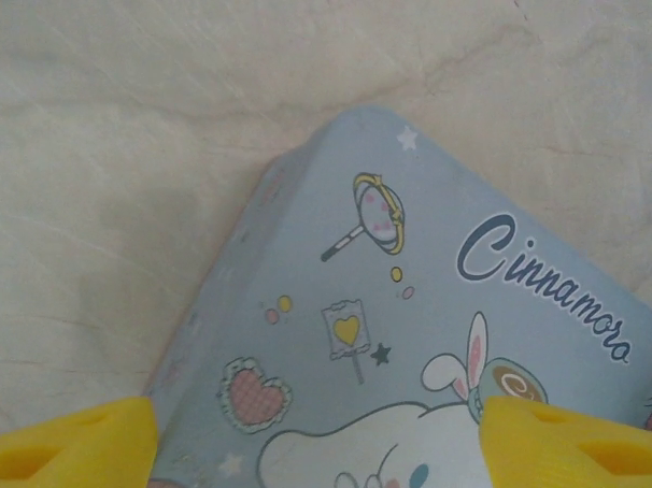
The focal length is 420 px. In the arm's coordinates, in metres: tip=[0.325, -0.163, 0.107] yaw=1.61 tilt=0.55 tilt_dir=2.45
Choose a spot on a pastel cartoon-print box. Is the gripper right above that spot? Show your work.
Pastel cartoon-print box: pixel (381, 295)
Spot straight below the gripper: (304, 404)
Gap right in the picture ≈ 0.020 m
Gap up in the picture ≈ 0.025 m
Picture right, in the arm's axes = (cos(yaw), sin(yaw)) = (cos(1.61), sin(1.61)) = (-0.039, 0.999)
Picture up, in the arm's axes = (-sin(yaw), cos(yaw)) = (-0.999, -0.039)
Move = gap right × picture right + gap up × picture up = 0.020 × (-0.039, 0.999) + 0.025 × (-0.999, -0.039) = (-0.026, 0.019) m
Goal = tip + move = (0.325, -0.163) + (-0.026, 0.019) = (0.299, -0.144) m
Length of the move = √((-0.026)² + 0.019²) = 0.032 m
Lined up (within 0.02 m)? 0.032 ≥ 0.02, so no
